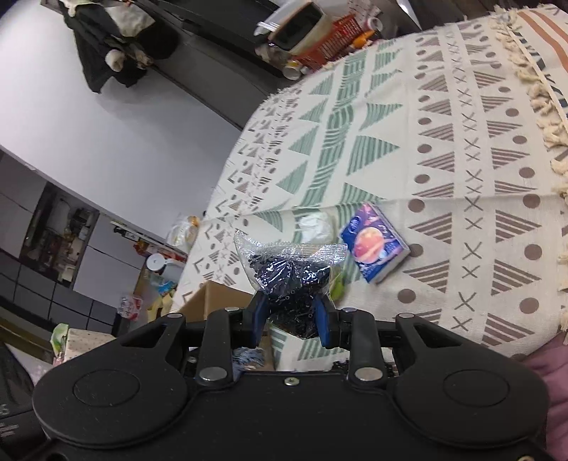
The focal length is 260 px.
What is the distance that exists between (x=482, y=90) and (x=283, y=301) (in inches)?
13.78

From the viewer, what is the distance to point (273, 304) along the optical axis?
13.1 cm

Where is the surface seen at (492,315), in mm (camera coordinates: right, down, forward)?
(164, 67, 162)

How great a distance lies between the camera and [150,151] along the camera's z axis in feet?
4.45

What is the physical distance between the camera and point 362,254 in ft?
0.85

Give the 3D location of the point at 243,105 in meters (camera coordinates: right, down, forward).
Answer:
(-0.306, -0.801, 1.516)

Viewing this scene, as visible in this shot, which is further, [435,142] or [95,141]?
[95,141]

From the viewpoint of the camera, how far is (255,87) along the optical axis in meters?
1.33

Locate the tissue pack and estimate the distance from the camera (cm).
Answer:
[373, 245], 25.1 cm

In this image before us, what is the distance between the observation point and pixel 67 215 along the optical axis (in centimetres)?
207.1

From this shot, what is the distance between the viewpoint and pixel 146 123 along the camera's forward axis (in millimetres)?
1323

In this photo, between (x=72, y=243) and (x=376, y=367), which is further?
(x=72, y=243)

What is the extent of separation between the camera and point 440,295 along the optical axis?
20.8cm

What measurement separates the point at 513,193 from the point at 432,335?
19.6 cm

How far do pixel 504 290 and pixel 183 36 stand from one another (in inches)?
61.66

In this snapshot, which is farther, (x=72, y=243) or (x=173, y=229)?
(x=72, y=243)

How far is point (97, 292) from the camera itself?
80.42 inches

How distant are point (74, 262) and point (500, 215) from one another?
2.89 meters
